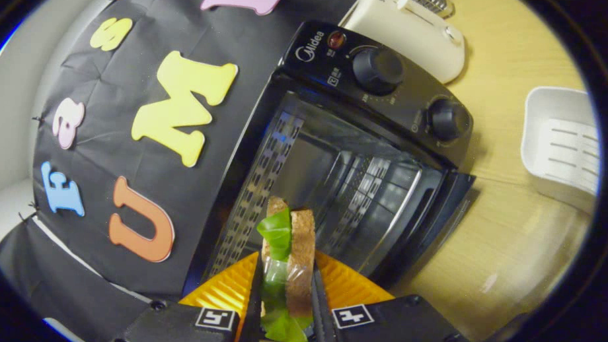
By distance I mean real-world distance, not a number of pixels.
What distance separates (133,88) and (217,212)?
0.702 meters

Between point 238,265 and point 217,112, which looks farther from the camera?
point 217,112

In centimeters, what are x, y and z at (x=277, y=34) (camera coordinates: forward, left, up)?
(52.2, 6.5, 47.1)

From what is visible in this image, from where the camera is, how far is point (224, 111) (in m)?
0.547

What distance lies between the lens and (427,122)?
13.6 cm

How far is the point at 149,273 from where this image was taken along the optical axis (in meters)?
0.580

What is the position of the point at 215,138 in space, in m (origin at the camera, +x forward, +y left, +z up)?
(0.555, 0.246, 0.103)

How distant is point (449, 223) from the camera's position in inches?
5.48

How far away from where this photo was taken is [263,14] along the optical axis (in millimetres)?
502

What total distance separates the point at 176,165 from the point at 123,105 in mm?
327

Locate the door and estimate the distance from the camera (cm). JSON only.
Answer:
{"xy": [433, 217], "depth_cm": 15.1}

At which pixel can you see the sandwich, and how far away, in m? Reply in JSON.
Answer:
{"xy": [287, 263], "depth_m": 0.112}

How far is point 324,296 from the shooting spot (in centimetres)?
8.4

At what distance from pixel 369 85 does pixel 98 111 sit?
873mm

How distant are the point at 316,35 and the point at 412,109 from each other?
86 millimetres

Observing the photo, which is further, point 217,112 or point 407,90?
point 217,112

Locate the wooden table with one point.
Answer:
(512, 243)

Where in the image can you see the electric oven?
(353, 171)

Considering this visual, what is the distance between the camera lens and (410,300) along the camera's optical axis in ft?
0.217

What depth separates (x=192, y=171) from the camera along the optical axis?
0.560 meters

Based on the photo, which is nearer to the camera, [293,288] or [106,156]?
[293,288]
